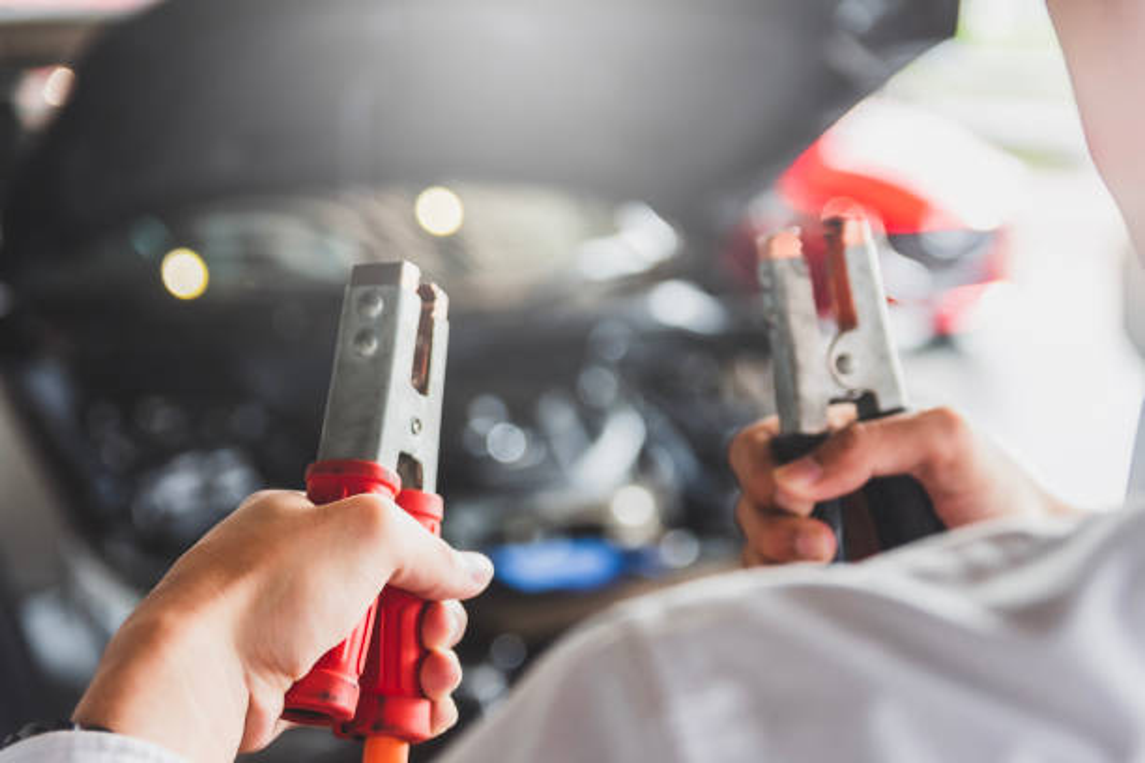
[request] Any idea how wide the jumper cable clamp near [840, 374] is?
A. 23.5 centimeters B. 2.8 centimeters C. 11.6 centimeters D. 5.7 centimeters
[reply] D
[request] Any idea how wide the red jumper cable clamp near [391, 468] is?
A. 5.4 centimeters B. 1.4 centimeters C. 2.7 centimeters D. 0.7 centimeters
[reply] A
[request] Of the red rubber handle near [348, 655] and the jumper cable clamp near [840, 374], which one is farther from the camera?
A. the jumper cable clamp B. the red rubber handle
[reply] A
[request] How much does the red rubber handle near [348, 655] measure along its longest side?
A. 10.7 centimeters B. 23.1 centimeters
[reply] A
